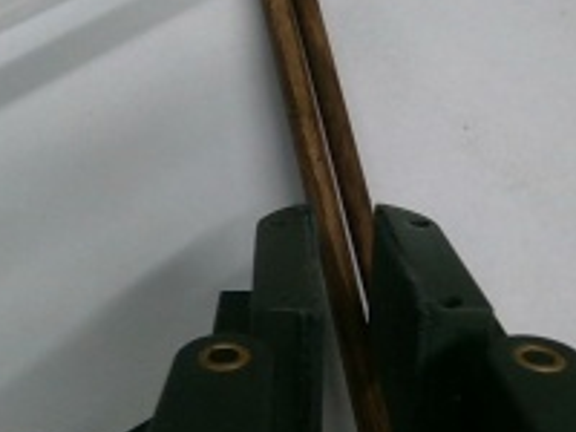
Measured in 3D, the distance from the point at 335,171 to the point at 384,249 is 4.3 centimetres.
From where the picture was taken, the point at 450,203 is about 14.2 centimetres away.
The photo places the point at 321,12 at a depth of 15.2 centimetres.
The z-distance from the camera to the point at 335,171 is 13.0 centimetres.
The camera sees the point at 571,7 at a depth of 17.1 centimetres.
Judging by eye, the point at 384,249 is 8.9 centimetres from the camera.
